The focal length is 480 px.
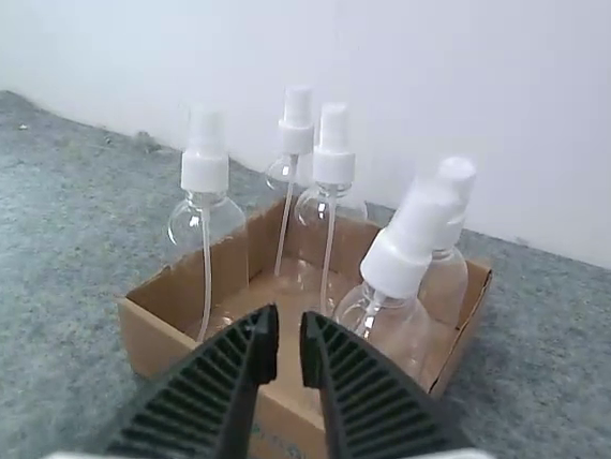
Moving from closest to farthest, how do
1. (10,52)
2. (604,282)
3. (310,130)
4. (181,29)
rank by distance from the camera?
(310,130), (604,282), (181,29), (10,52)

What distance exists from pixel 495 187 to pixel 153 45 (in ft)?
1.269

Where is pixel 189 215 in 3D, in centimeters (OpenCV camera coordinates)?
(-6.3, -0.8, 26.5)

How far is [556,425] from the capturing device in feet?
0.920

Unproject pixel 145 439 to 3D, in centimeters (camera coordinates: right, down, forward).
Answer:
(-2.7, 3.6, 8.4)

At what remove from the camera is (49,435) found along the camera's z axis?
26.1 centimetres

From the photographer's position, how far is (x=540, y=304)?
0.373 metres

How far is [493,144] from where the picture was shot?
1.371 feet

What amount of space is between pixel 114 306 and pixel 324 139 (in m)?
0.195

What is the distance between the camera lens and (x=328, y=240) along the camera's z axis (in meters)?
0.297

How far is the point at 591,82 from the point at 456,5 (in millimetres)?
121

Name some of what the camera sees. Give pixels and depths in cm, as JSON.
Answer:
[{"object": "box", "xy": [155, 324], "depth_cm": 25.7}, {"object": "white wall", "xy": [455, 61], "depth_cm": 40.2}, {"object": "bottles", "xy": [205, 206], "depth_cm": 25.9}]

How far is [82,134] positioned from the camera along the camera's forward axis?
23.37 inches

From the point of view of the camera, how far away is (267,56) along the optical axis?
47.7cm

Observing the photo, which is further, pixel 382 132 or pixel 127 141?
pixel 127 141

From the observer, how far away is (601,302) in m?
0.376

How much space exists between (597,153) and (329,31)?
0.826 ft

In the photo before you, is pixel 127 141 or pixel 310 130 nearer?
pixel 310 130
